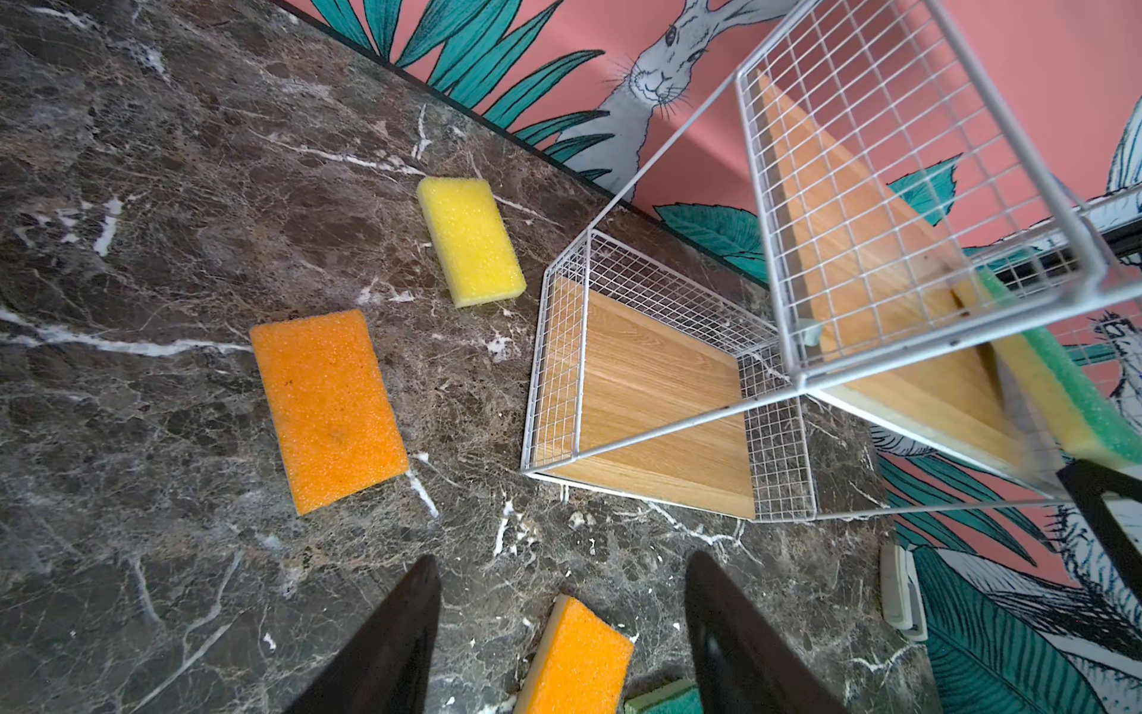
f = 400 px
From the camera, how far is the yellow sponge seen at (458, 204), in centimetres? Round it. Just the number.
Answer:
37
how wide the yellow sponge seen at (458, 204) is, in centimetres? Round it. Just the number.
Answer:
7
Longest visible extent of the orange sponge seen at (335, 422), in centimetres? Round it. Just the number.
Answer:
11
Whats the length of the yellow sponge seen at (458, 204)
Answer in centimetres. Round it. Just the number.
Answer:
12
